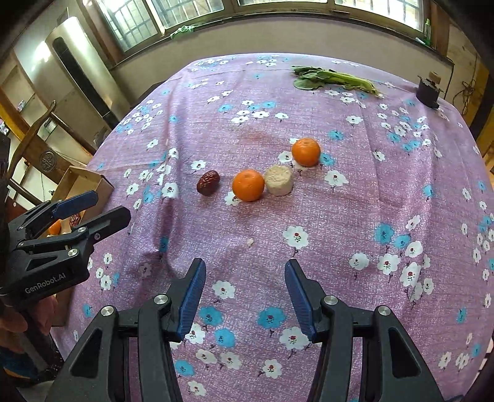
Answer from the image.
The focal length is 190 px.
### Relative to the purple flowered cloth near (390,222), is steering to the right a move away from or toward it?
toward

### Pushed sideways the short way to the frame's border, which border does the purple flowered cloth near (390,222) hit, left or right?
right

